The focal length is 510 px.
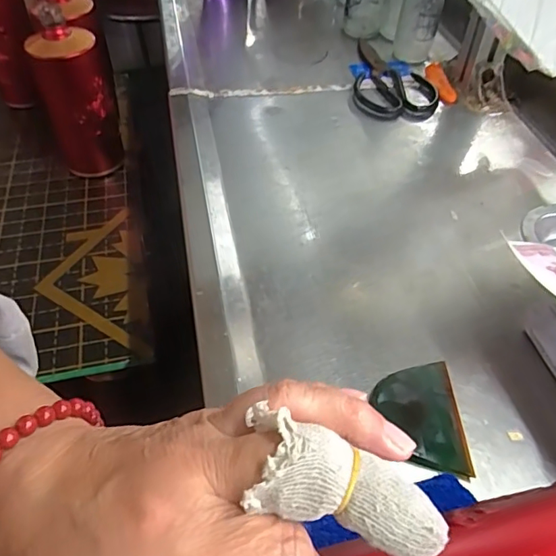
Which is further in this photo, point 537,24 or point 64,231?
point 64,231

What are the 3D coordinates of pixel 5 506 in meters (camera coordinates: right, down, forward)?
(-0.092, 0.077, 0.171)

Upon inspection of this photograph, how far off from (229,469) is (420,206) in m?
0.69

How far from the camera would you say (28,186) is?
27.60 inches

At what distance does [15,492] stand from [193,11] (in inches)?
32.39

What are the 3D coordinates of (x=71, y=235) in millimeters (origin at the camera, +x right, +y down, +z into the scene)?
(-259, -54, 639)

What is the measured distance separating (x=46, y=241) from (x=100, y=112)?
0.593 ft

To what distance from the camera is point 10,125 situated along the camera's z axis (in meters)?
0.84

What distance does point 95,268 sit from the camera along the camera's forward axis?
60.4cm

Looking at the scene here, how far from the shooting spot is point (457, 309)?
2.759ft

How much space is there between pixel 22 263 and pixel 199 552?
56.4 cm

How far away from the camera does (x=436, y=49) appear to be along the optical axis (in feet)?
2.29

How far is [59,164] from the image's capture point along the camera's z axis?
2.388ft

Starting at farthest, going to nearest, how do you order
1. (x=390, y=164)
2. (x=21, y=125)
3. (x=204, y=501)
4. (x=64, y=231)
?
(x=21, y=125) > (x=390, y=164) > (x=64, y=231) > (x=204, y=501)

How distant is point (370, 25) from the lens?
2.537 ft

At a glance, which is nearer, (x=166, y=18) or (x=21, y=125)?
(x=166, y=18)

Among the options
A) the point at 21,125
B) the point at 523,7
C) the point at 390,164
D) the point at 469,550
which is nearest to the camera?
the point at 469,550

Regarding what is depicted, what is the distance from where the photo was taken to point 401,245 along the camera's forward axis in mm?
842

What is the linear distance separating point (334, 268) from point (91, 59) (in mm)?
498

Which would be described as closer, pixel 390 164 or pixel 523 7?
pixel 523 7

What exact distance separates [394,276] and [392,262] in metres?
0.03

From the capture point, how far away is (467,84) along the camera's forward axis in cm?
64.5

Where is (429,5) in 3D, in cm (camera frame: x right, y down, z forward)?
(20.5, -36.8, 68.5)
